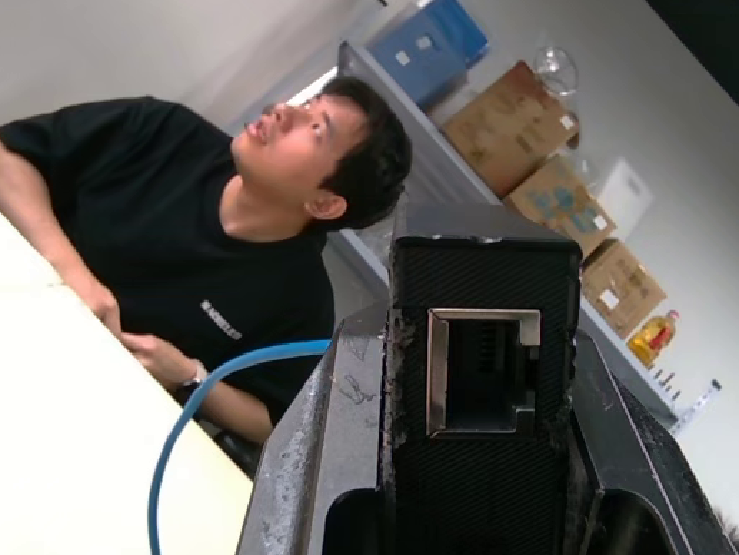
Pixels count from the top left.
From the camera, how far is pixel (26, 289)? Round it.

Around 52 cm.

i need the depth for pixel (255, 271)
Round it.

Close to 91 cm.

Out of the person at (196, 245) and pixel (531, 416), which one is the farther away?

The person at (196, 245), I'd say.

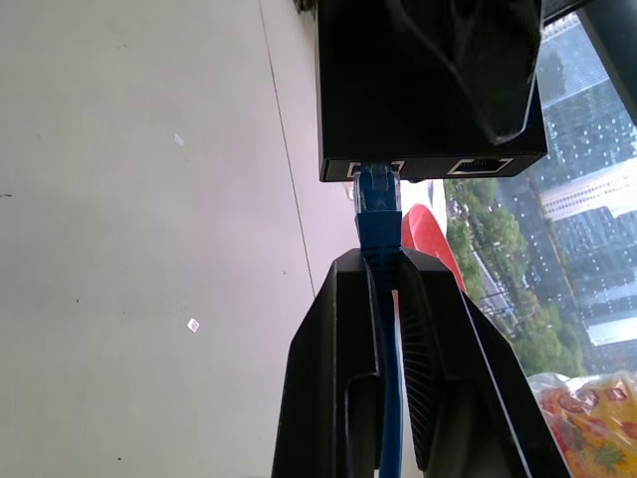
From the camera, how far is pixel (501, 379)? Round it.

Around 6 cm.

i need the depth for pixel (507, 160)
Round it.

Close to 9 cm.

